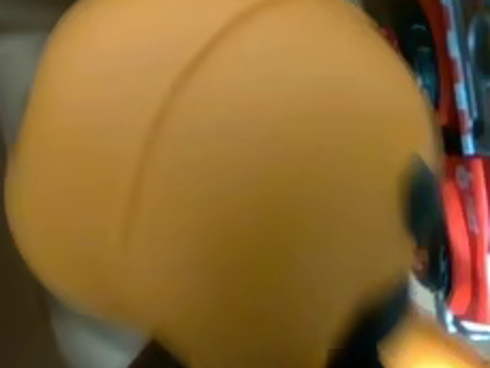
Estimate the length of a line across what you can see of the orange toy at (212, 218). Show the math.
Physical size ≈ 5.1 cm
Endpoints: (22, 131), (403, 306)
Size in the image = sqrt((403 - 22)^2 + (306 - 131)^2) = 419 px
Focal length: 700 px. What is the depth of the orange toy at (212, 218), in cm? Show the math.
Distance from the camera = focal length * physical size / size in the image = 700 * 5.1 / 419 = 8.5 cm
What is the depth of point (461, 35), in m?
0.143
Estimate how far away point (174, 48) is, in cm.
8.2
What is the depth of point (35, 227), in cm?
8.5
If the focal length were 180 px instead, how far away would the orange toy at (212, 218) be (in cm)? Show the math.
Distance from the camera = focal length * physical size / size in the image = 180 * 5.1 / 419 = 2.2 cm
